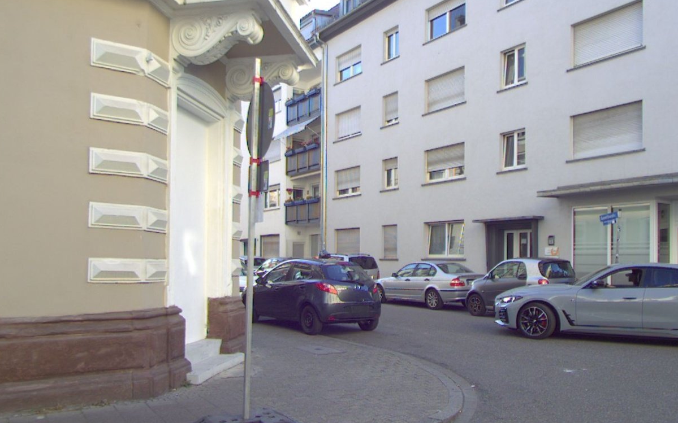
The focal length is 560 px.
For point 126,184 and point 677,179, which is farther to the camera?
point 677,179

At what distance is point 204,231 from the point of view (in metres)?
7.96

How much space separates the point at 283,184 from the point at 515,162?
1600 cm

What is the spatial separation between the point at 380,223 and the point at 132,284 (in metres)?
19.3

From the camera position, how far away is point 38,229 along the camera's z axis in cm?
539

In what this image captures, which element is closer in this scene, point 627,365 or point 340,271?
point 627,365

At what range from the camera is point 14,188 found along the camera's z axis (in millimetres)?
5306

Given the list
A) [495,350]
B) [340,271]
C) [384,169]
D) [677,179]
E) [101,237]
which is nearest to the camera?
[101,237]

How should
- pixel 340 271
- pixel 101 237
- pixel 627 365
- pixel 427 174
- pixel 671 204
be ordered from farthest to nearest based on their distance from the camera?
1. pixel 427 174
2. pixel 671 204
3. pixel 340 271
4. pixel 627 365
5. pixel 101 237

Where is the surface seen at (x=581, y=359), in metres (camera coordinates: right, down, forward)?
(3.60, 2.12, 8.21)

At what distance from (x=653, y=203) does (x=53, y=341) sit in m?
16.4

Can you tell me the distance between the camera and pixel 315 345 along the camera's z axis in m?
9.07

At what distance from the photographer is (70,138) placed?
558 centimetres

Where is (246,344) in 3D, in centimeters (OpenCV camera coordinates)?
(-147, 203, 870)

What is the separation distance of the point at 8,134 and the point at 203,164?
297 cm

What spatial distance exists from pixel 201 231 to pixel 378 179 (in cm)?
1740

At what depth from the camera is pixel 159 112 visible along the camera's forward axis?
6.27m

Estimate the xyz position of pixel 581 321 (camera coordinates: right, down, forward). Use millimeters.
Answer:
(4465, 1956, 10222)

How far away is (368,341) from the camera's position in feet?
32.5

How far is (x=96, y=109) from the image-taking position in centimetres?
573

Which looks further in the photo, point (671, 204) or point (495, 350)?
point (671, 204)

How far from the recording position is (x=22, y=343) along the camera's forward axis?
201 inches

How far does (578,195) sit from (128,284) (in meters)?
14.5
